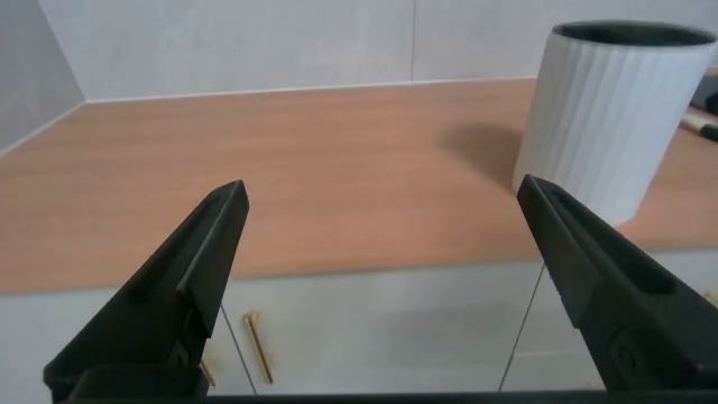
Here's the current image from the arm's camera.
### The spot at (604, 100) or the spot at (210, 149): which one is farther away from the camera? Answer in a sentence.
My answer is the spot at (210, 149).

### what is distance of the spot at (336, 190) to the camera
Round it. Tell me briefly.
About 49 centimetres from the camera.

### The spot at (52, 90) vs the spot at (68, 322): is the first one farther from the camera?
yep

